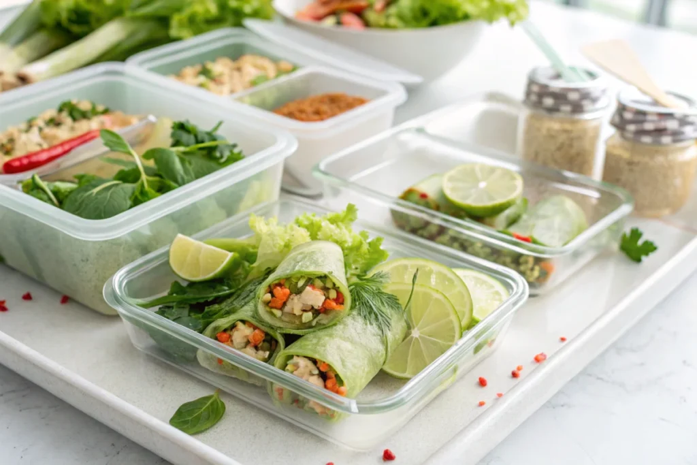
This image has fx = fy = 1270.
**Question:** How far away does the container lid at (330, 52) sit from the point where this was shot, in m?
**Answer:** 0.978

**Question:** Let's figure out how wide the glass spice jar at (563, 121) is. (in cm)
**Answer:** 5.9

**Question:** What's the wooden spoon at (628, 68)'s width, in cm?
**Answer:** 1.8

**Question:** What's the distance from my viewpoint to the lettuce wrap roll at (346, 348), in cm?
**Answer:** 63.8

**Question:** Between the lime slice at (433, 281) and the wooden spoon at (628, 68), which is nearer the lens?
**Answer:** lime slice

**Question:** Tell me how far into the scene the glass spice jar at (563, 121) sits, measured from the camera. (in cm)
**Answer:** 85.1

